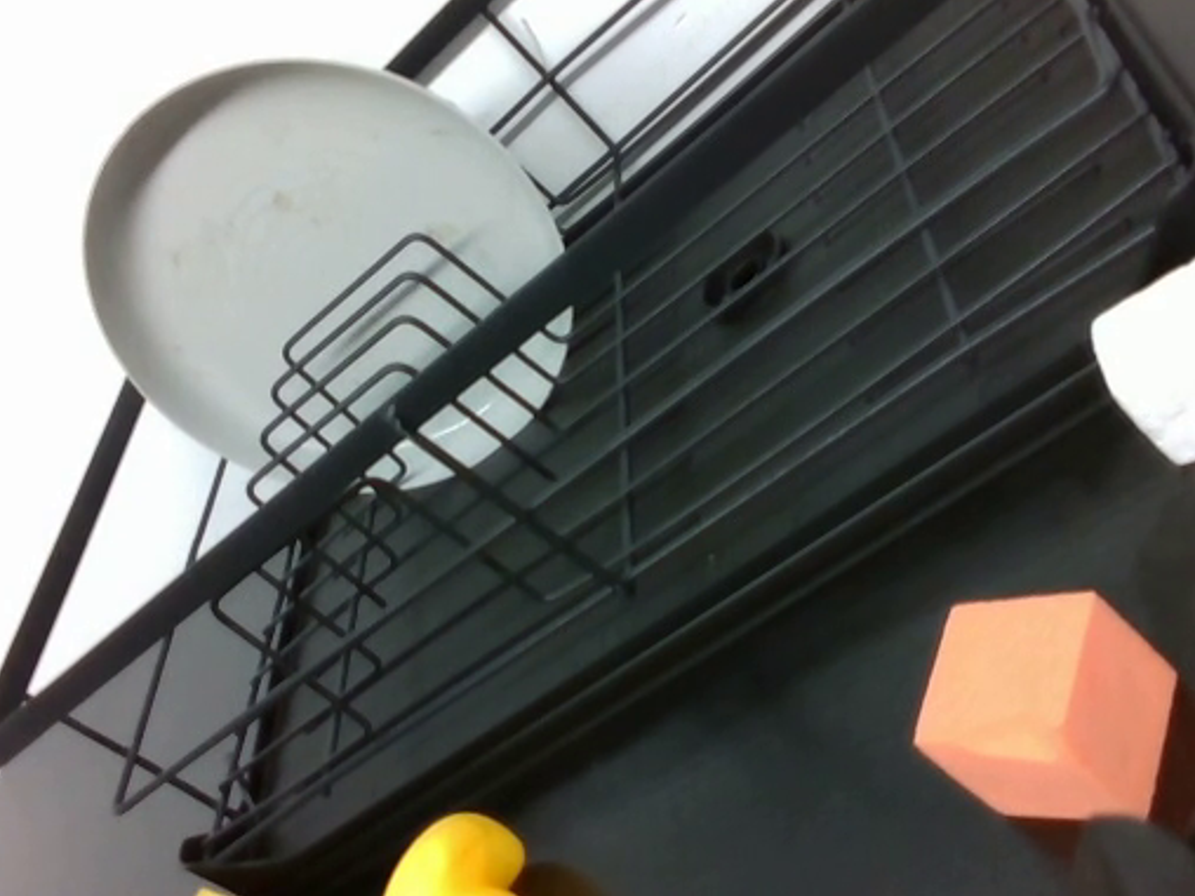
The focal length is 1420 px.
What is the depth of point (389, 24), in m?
0.718
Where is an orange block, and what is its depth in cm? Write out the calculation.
Position in the image: (1043, 706)
Endpoints: (1022, 817), (1074, 590)
Apparent size = √((1074 − 1022)² + (817 − 590)²) = 233 px
Actual size ≈ 5.6 cm
Distance from the camera = focal length × actual size / apparent size = 1420 × 5.6 / 233 = 34.1 cm
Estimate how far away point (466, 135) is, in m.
0.544
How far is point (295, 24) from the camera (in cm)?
70.8
